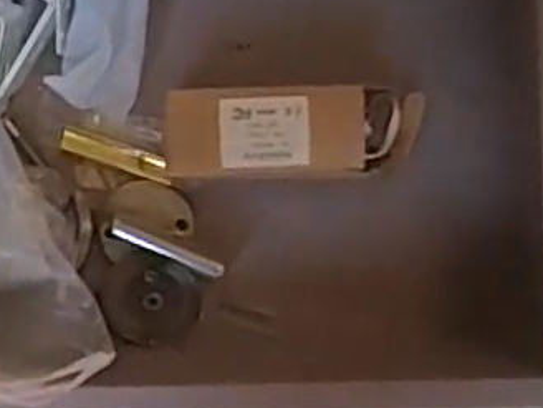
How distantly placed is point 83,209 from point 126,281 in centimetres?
6.0

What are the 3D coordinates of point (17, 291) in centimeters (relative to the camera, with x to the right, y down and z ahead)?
(-15.2, 5.3, 58.2)

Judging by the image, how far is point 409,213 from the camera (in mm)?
590

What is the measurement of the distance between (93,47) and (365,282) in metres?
0.213

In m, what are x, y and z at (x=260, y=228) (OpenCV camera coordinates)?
(-0.007, 0.015, 0.630)

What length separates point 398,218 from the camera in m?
0.593

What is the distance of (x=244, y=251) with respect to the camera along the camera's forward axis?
0.635 m

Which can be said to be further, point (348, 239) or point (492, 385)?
point (348, 239)

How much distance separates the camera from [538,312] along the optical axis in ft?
1.767

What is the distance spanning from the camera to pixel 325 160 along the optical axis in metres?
0.562

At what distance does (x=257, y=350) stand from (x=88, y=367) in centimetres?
12.4

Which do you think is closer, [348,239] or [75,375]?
[75,375]

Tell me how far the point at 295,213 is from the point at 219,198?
0.050 metres

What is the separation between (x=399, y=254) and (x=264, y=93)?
124 mm

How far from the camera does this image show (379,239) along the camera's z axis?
601 mm

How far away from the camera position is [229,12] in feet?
1.957

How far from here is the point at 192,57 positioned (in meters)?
0.604

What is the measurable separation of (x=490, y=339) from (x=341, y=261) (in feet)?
0.326

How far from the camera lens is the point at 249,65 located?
0.604 m

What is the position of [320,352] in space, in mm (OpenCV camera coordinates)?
(29, 90, 619)
